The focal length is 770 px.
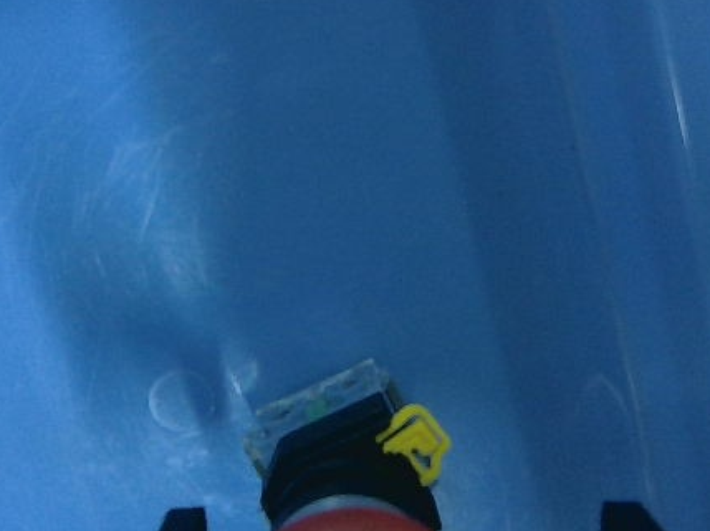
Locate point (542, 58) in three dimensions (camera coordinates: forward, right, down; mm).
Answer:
(173, 42, -47)

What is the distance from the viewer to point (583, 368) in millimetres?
189

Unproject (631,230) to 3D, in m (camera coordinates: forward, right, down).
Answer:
(0.176, 0.063, -0.008)

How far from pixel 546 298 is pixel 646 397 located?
0.034 m

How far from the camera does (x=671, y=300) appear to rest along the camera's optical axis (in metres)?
0.175

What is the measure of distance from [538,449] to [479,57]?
9.6 centimetres

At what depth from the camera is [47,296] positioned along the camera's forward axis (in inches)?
7.03

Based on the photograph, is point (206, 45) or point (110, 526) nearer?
point (206, 45)

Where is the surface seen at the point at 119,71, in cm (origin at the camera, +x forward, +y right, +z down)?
(16.9, -5.2, -4.3)

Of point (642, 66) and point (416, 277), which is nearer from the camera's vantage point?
point (642, 66)

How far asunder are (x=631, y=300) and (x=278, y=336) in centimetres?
8.3

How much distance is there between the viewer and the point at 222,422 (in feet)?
0.615

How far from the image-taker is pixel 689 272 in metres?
0.169

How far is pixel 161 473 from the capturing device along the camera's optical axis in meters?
0.189

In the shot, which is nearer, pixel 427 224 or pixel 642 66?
pixel 642 66

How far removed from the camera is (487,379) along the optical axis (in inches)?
7.38

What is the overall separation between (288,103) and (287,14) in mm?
19

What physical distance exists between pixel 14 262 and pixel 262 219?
0.058 metres

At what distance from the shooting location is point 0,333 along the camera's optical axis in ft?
0.589

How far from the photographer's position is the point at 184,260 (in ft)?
0.586

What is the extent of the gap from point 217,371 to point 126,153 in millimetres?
56
